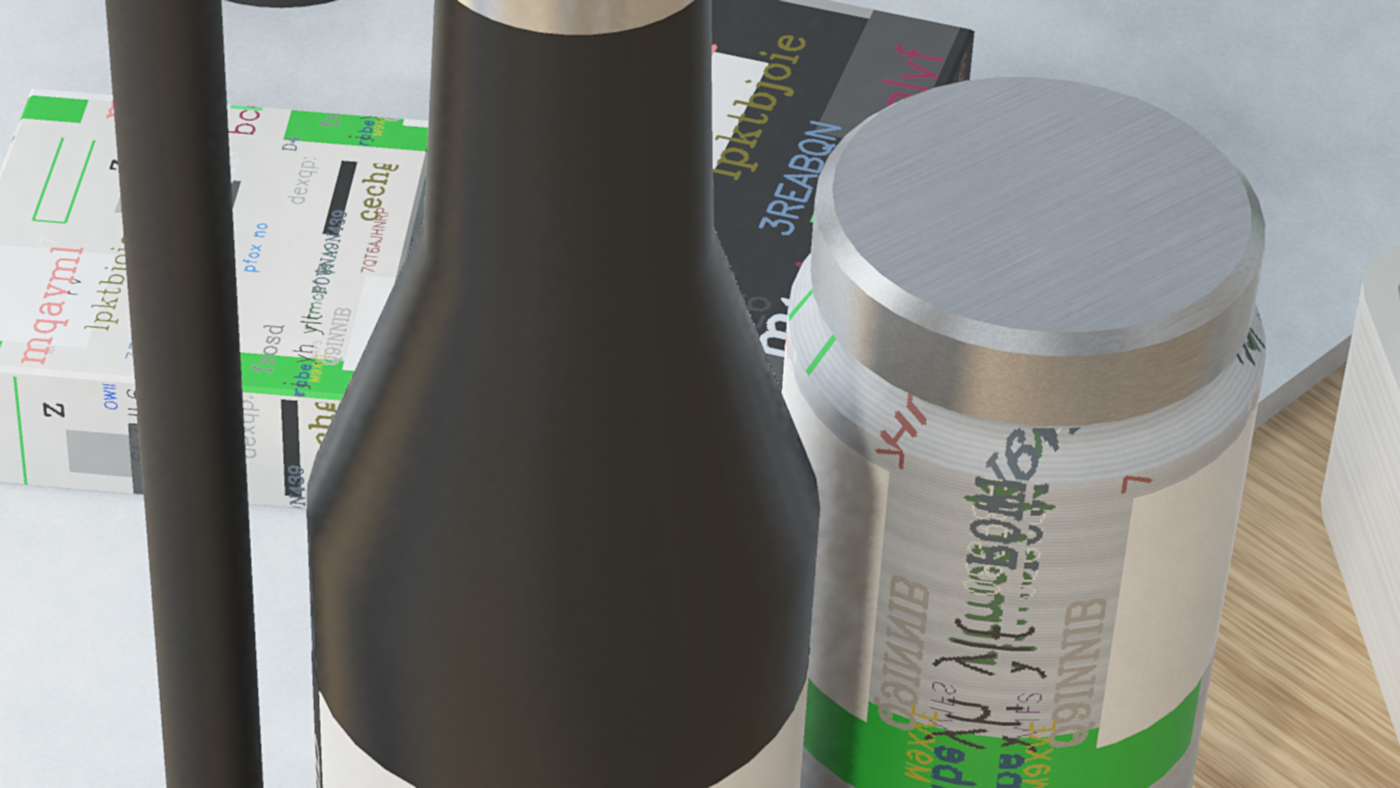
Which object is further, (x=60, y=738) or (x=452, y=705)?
(x=60, y=738)

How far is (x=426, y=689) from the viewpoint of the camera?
1.405 ft

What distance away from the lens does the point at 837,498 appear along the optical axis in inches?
18.81

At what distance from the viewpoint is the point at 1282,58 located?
74.7 cm

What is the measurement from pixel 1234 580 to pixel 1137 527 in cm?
17.6

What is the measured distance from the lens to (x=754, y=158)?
64.5cm

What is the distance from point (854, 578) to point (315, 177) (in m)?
0.209

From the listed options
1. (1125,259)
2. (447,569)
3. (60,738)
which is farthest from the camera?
(60,738)

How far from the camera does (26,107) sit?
676 mm

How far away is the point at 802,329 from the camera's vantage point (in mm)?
479

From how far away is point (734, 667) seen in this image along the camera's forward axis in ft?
1.415

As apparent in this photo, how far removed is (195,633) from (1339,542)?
0.250m

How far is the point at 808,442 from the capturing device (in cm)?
48.0

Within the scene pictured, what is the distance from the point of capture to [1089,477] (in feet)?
1.514

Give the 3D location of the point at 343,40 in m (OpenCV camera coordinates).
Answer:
(-0.069, -0.069, 0.740)

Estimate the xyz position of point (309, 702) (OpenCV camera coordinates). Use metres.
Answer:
(-0.062, 0.049, 0.602)

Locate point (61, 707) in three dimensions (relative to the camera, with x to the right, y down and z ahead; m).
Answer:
(-0.100, 0.049, 0.599)

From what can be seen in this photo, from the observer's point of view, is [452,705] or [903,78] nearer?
[452,705]

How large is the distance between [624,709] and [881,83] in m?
0.256

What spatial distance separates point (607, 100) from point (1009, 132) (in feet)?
0.340

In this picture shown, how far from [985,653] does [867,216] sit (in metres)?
0.058

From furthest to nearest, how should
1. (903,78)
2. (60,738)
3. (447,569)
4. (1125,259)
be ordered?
(903,78)
(60,738)
(1125,259)
(447,569)

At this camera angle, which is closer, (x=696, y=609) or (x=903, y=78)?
(x=696, y=609)
